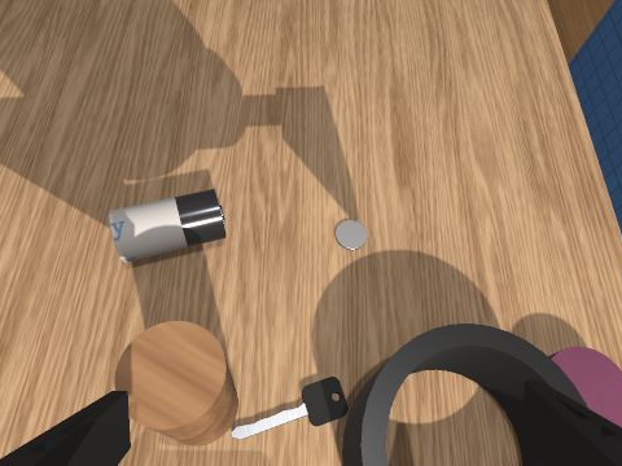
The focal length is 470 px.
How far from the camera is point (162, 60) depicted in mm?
310

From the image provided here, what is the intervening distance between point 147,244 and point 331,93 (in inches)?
6.12

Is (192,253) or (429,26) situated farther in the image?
(429,26)

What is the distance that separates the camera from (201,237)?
236 mm

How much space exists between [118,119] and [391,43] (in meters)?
0.193

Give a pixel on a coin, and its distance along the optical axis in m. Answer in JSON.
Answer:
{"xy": [351, 234], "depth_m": 0.260}

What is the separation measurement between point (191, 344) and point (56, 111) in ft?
0.655

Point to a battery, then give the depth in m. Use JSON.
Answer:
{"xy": [167, 224], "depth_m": 0.229}

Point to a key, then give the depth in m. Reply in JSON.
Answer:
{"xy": [311, 407], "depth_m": 0.215}

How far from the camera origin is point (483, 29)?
0.356 metres

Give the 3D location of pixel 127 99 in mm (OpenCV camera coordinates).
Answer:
(-110, -81, 293)

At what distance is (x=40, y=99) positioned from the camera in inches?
11.30

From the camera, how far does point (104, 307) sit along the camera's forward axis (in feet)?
0.764

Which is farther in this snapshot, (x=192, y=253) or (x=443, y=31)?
(x=443, y=31)

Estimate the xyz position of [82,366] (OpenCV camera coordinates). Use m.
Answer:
(-0.102, 0.060, 0.220)

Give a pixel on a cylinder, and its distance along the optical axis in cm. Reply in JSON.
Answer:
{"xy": [179, 383], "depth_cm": 14.8}

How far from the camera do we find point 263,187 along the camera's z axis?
27.2 cm

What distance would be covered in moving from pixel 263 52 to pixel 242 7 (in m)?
0.046

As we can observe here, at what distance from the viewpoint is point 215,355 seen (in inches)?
5.99

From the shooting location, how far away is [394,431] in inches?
8.51
